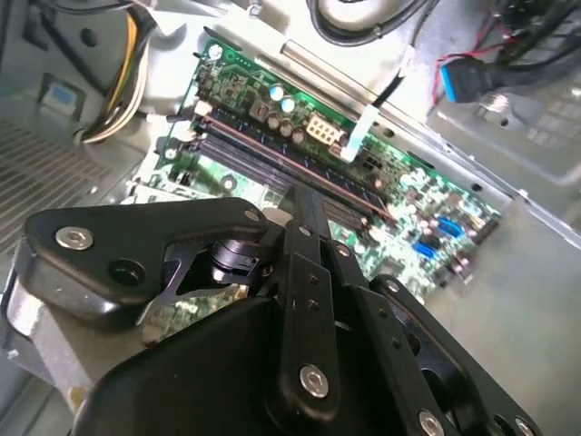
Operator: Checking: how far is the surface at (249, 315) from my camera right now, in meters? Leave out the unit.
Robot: 0.081
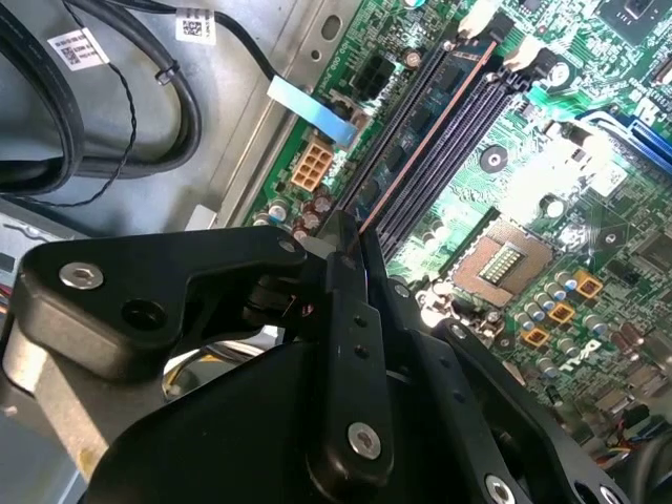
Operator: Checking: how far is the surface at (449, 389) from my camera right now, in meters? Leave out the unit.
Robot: 0.082
